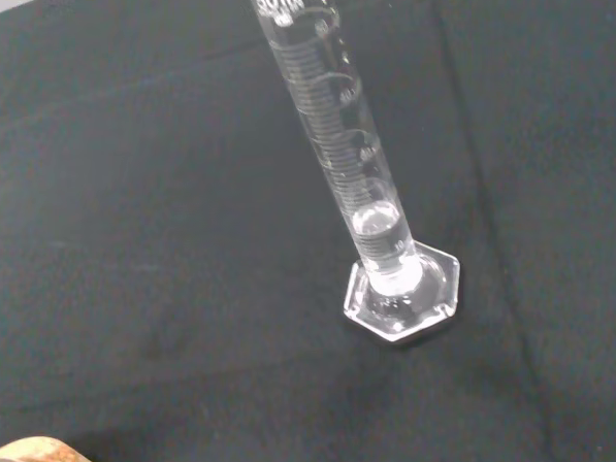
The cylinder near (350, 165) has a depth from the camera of 25.3 centimetres.
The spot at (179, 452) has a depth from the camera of 30.4 centimetres.
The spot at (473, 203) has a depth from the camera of 35.1 centimetres.
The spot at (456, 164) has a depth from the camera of 37.7 centimetres.
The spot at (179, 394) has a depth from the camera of 32.8 centimetres.
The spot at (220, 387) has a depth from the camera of 32.2 centimetres.
